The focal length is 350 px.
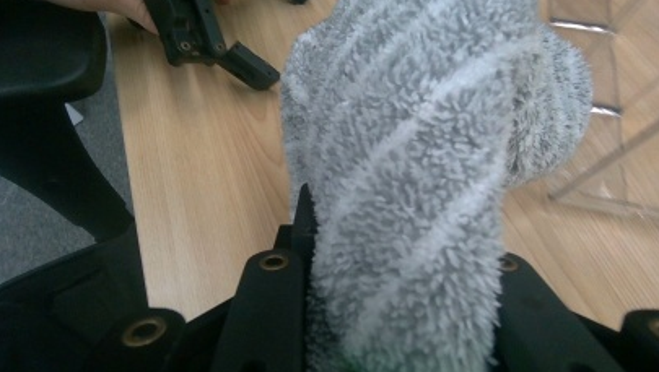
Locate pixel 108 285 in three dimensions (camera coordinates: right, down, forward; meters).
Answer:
(-0.186, 0.083, 0.298)

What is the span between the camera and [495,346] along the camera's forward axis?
0.201 ft

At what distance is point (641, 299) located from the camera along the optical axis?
0.19m

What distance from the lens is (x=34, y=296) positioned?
0.33 m

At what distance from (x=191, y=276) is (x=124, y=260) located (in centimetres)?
13.1

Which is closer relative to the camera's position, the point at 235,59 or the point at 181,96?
the point at 235,59

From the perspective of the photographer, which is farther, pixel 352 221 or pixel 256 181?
pixel 256 181

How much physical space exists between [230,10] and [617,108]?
30.9 centimetres

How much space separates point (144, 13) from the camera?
22.3 cm

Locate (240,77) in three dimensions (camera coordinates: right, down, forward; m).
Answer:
(-0.063, -0.077, 0.248)

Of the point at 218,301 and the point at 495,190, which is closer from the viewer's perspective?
the point at 495,190

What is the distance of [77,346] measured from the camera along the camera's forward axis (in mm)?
264

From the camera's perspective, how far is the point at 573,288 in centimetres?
19.5

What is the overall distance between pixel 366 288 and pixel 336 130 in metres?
0.03

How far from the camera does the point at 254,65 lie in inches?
9.35

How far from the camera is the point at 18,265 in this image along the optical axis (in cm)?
86.5

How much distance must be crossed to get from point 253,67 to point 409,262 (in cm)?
20.8
